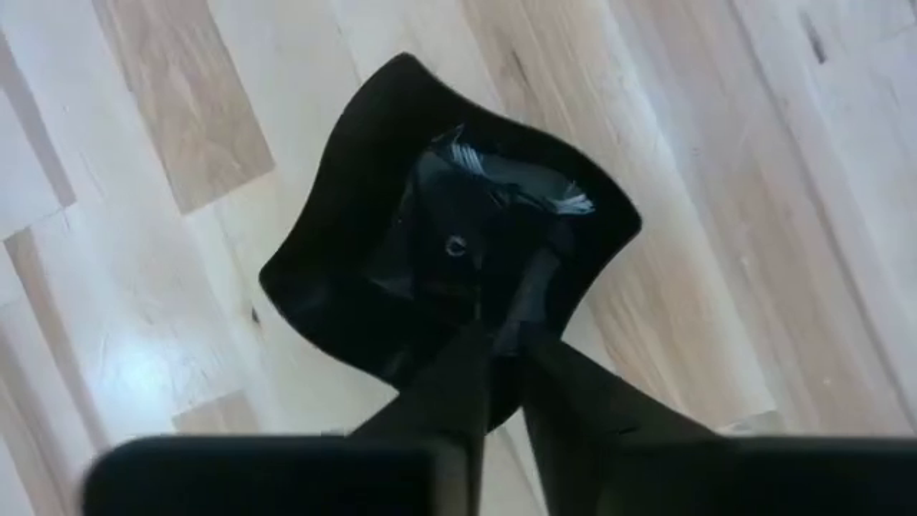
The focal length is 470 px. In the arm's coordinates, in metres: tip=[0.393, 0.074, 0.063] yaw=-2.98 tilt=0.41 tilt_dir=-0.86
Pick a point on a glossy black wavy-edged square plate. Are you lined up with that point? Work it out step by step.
Glossy black wavy-edged square plate: pixel (358, 245)
Going straight down, the gripper lands at: (523, 310)
Offset right in the image ~ -0.059 m
Offset up in the image ~ 0.023 m
Image right, in the arm's axes = (cos(yaw), sin(yaw)) = (cos(-2.98), sin(-2.98)) = (-0.987, -0.161)
Image up, in the arm's axes = (-sin(yaw), cos(yaw)) = (0.161, -0.987)
Move = offset right * image right + offset up * image up = -0.059 * (-0.987, -0.161) + 0.023 * (0.161, -0.987) = (0.062, -0.013) m
New position = tip + move = (0.393, 0.074) + (0.062, -0.013) = (0.455, 0.061) m
Length of the move = sqrt(0.062**2 + (-0.013)**2) = 0.063 m
Lined up (within 0.02 m)? 0.063 >= 0.02, so no
